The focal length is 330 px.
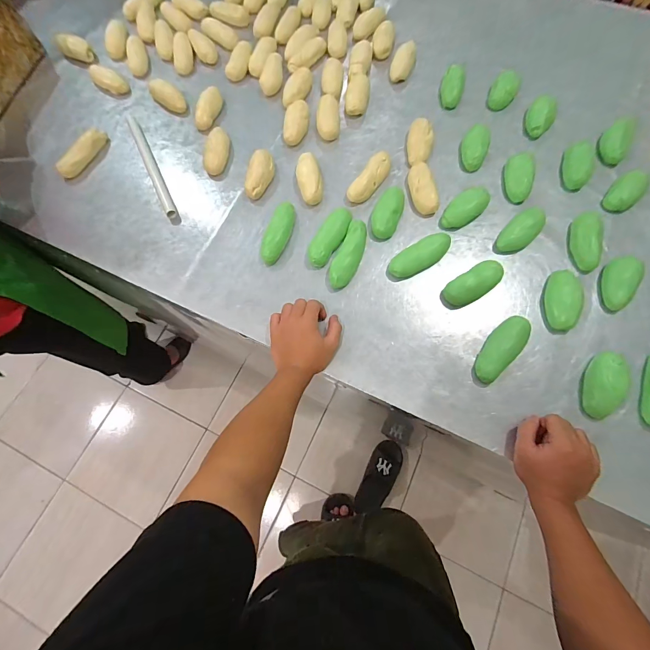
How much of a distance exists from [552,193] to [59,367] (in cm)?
184.4

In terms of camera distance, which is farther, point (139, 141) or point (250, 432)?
point (139, 141)

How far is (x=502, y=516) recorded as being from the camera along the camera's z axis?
1.130 metres

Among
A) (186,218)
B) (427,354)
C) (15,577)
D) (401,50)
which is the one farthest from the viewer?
(15,577)

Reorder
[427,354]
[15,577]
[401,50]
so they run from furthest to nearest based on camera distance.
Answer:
[15,577] > [401,50] > [427,354]

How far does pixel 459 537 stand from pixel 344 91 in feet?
4.598

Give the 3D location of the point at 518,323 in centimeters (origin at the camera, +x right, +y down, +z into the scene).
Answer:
(29.6, -0.3, 50.6)

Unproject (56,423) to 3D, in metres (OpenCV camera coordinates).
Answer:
(-1.111, 0.408, 1.368)

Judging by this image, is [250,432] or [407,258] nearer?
[250,432]

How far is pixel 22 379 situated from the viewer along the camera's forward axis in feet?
4.591

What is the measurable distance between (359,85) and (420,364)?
59.5cm

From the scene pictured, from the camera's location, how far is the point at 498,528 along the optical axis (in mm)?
1130

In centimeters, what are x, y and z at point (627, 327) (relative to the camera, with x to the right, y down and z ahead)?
(47.6, 0.4, 52.1)

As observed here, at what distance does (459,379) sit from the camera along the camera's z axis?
510mm

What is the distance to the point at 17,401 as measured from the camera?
4.421 feet

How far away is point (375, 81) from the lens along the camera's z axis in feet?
2.357

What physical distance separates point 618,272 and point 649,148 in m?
0.314

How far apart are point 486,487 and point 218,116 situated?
1364 millimetres

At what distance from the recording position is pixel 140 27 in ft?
2.559

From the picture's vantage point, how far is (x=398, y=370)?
51.5cm

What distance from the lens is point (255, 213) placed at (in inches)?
24.57

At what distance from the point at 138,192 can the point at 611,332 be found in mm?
875

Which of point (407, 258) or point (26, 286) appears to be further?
point (26, 286)
